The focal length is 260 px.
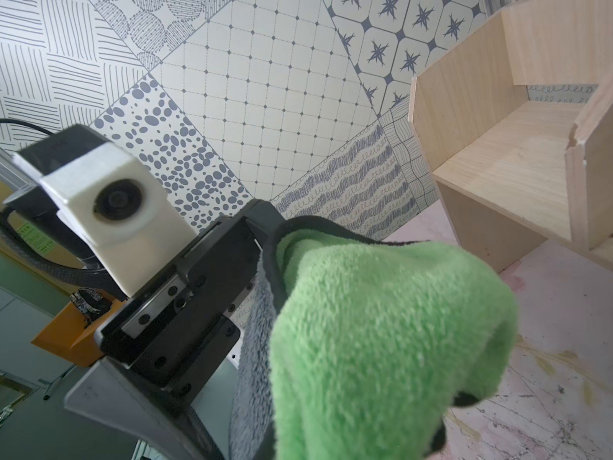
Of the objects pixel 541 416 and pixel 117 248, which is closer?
pixel 117 248

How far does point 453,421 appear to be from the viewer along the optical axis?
357 mm

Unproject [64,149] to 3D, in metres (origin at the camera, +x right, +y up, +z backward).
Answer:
(-0.107, 0.033, -0.121)

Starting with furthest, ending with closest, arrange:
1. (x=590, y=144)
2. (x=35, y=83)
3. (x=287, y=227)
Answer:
(x=35, y=83) → (x=590, y=144) → (x=287, y=227)

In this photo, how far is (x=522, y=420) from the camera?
0.31 m

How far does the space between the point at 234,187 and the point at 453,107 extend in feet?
1.60

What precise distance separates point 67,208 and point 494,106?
1.390ft

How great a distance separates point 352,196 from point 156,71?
493mm

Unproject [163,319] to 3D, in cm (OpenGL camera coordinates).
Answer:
(-8.3, -4.9, -15.8)

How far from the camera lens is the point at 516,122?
1.005 ft

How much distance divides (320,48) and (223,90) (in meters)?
0.22

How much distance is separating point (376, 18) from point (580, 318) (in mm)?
608

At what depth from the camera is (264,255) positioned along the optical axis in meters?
0.10

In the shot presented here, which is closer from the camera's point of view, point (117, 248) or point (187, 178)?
point (117, 248)

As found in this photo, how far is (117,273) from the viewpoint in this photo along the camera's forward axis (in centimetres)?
14.2

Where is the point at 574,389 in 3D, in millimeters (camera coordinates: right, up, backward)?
(335, -186, -303)

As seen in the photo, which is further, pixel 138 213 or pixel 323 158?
pixel 323 158

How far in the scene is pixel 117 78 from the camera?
20.17 inches

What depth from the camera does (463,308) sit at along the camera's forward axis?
5.8 cm

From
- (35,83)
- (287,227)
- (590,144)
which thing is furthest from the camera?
(35,83)

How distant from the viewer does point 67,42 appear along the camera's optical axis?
1.575 feet

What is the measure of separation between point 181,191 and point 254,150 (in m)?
0.20

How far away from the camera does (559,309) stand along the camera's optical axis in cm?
36.2
